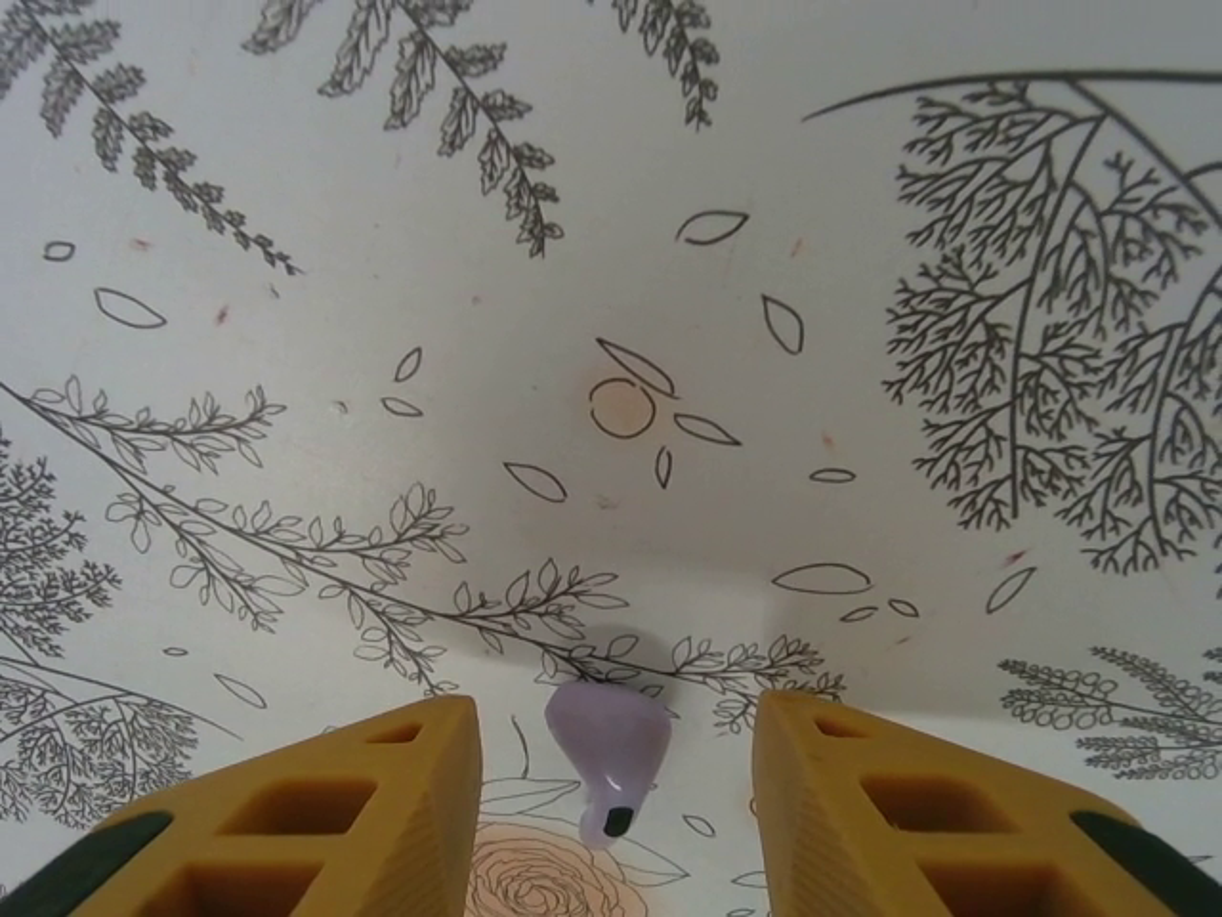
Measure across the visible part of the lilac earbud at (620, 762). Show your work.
Real size ≈ 1.7 cm
Endpoints: (597, 684), (636, 814)
Size in the image = √((636 − 597)² + (814 − 684)²) = 136 px
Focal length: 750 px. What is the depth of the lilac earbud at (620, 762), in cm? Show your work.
Distance from the camera = focal length × real size ÷ size in the image = 750 × 1.7 ÷ 136 = 9.4 cm
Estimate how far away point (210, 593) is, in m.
0.106
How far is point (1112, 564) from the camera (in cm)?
8.4
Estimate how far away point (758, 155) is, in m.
0.070
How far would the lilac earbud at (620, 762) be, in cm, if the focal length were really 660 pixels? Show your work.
Distance from the camera = focal length × real size ÷ size in the image = 660 × 1.7 ÷ 136 = 8.2 cm
